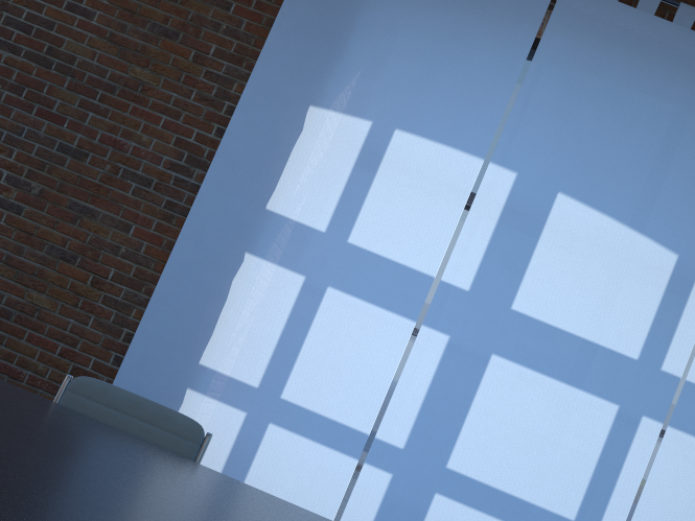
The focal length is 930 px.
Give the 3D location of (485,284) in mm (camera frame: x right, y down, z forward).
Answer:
(706, 123, 4712)

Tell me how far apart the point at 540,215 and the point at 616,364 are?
0.86m

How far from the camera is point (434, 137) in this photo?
16.0 feet

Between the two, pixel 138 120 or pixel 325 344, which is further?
pixel 138 120

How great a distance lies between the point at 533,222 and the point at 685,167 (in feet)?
2.74

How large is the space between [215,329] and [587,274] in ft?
6.32

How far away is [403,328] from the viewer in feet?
15.4

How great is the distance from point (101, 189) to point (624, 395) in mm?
2928

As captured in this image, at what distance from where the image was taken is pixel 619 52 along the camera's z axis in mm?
4871

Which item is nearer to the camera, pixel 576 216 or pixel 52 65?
pixel 576 216

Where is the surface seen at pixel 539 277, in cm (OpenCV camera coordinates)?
(98, 8, 469)

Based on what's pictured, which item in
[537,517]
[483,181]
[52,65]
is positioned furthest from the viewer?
[52,65]

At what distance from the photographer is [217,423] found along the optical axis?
4.69 m

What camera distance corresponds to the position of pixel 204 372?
15.6 feet

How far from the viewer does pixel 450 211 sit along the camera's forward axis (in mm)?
4792

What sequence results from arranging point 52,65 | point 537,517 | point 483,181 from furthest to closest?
point 52,65, point 483,181, point 537,517

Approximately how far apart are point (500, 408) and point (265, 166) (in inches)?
68.6

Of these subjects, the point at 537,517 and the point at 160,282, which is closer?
the point at 537,517

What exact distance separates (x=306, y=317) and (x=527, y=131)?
4.93 feet

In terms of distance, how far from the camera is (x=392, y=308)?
4726mm

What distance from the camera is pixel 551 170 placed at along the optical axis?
4.79 m

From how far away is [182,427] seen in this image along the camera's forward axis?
3274 millimetres

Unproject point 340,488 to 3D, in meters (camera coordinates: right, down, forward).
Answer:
(-0.04, 1.14, 4.59)
